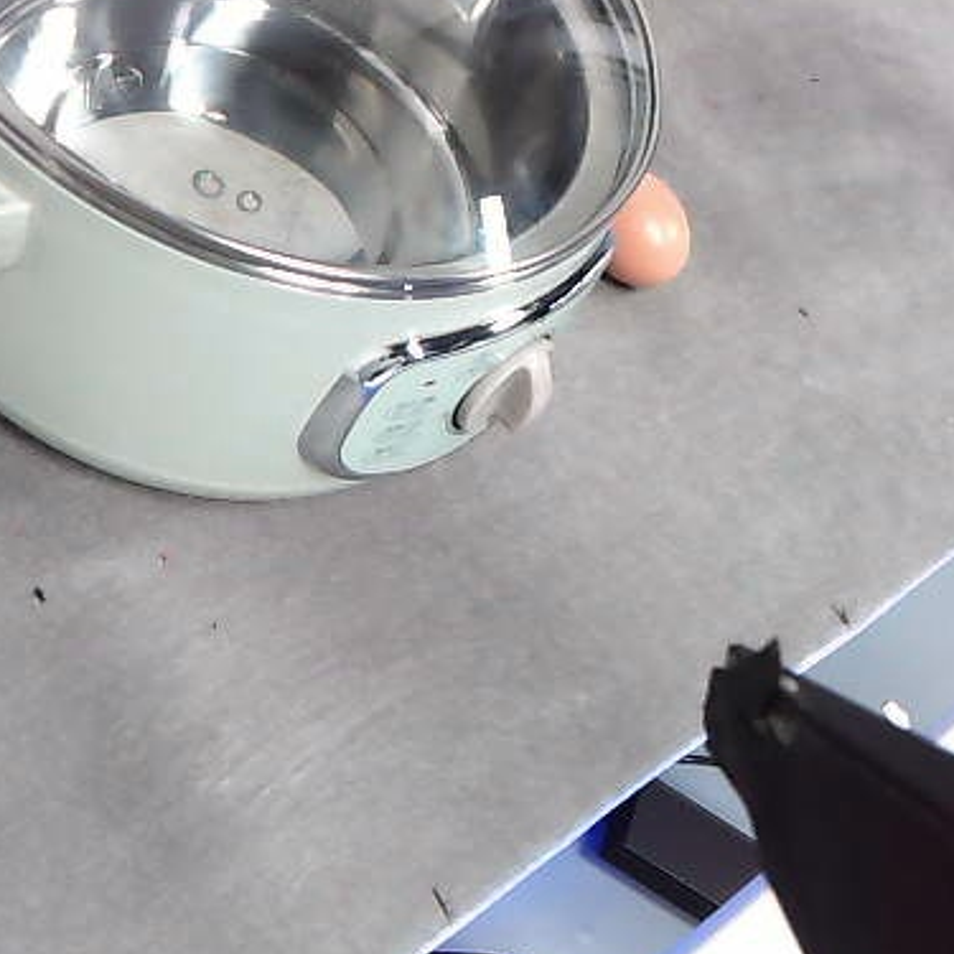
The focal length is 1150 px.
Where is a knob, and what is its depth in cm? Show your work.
Position in the image: (510, 393)
Edge pixels: (463, 432), (551, 366)
Size in pixels = √((551 - 463)² + (432 - 366)²) = 110 px
Physical size ≈ 3.4 cm
Distance = focal length · physical size / size in pixels = 1150 · 3.4 / 110 = 35.5 cm
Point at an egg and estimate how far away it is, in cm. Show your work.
Position in the image: (652, 225)
Edge pixels: (646, 285), (658, 176)
Size in pixels = √((658 - 646)² + (285 - 176)²) = 110 px
Physical size ≈ 5.1 cm
Distance = focal length · physical size / size in pixels = 1150 · 5.1 / 110 = 53.3 cm
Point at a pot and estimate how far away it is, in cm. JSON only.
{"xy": [255, 143], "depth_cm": 47.5}
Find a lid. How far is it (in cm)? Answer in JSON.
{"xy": [342, 75], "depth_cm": 46.9}
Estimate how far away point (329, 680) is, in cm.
38.9
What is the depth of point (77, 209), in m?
0.282
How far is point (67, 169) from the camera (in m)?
0.281
